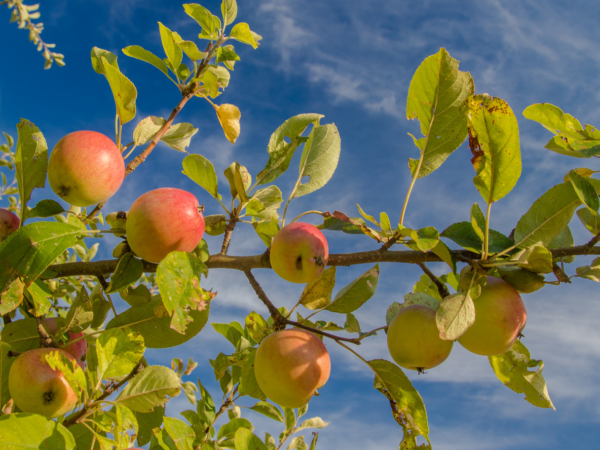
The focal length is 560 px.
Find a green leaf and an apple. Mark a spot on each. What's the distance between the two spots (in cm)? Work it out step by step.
Green leaf: pixel (438, 109), depth: about 40.6 cm
Apple: pixel (292, 367), depth: about 42.5 cm
Difference in the image plane: about 22.1 cm
Depth difference = 42.5 - 40.6 = 1.9 cm
Straight-line distance = sqrt(difference in the image plane^2 + depth difference^2) = sqrt(22.1^2 + 1.9^2) = 22.2 cm
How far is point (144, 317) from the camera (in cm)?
42.3
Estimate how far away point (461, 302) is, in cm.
38.0
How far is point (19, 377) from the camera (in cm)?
38.7
